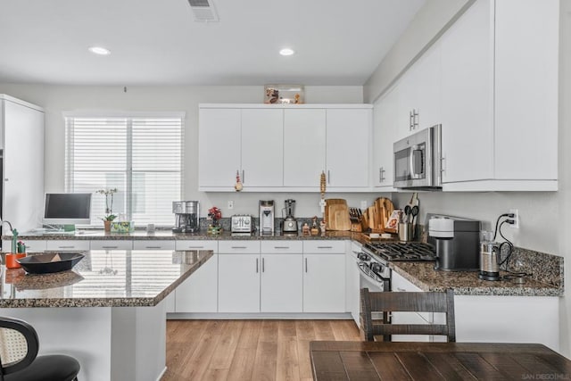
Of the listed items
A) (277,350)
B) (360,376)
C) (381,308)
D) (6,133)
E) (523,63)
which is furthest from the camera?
(6,133)

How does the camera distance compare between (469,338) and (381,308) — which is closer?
(381,308)

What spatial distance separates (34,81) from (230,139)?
2.48 meters

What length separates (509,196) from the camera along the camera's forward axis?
222 cm

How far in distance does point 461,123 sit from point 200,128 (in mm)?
2987

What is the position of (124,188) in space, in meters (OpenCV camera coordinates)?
(-1.97, -0.02, 4.79)

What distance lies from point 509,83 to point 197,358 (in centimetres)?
289

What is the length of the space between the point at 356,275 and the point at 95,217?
3.21 m

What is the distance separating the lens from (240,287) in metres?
4.09

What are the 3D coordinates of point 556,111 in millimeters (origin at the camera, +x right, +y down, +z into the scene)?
(1254, -364, 1809)

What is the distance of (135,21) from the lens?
301 centimetres

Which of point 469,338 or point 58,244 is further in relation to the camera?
point 58,244

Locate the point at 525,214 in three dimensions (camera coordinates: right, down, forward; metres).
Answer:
(1.27, 0.13, 2.07)

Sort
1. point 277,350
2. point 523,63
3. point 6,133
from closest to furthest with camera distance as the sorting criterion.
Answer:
point 523,63 < point 277,350 < point 6,133

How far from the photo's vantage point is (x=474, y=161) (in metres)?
1.98

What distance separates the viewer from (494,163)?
1830 mm

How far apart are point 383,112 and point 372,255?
5.31 ft

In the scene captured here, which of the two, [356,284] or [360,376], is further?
[356,284]

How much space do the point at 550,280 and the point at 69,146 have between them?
16.3 ft

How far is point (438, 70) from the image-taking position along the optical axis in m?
2.48

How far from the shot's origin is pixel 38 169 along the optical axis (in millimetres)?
4656

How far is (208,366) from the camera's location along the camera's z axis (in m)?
3.02

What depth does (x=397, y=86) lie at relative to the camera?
3457mm
